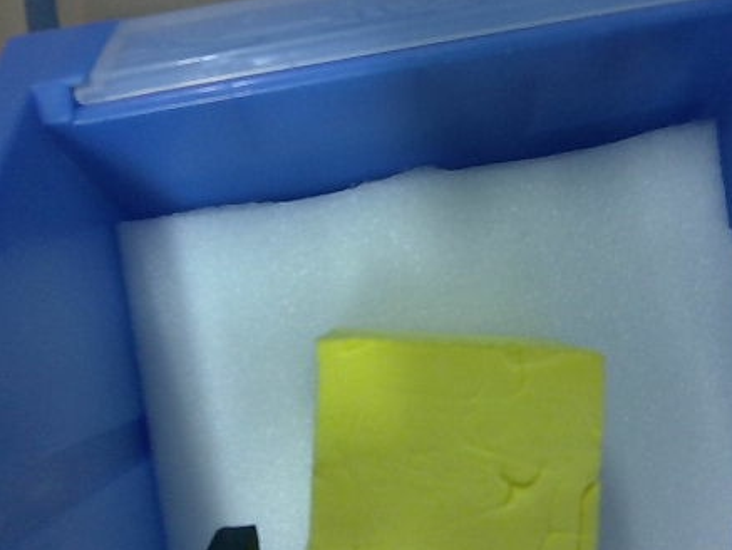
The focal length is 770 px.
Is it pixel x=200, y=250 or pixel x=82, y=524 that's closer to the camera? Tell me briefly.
Pixel x=82, y=524 is closer to the camera.

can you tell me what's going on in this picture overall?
it's a close view looking down into a blue plastic bin lined with a white foam sheet. a yellow block with a creased, dented surface sits on the foam, and a small dark tip pokes in at the bottom edge. there's a clear plastic strip or panel along the bin's top rim.

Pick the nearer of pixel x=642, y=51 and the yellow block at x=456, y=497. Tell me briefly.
The yellow block at x=456, y=497.

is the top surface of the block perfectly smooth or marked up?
it's marked up, with creases and small dents.

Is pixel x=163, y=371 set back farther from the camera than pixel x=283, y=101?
Yes

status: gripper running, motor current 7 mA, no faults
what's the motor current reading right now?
the motor current is 7 mA.

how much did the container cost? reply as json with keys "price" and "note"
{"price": null, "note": "can't tell the price from a photo"}

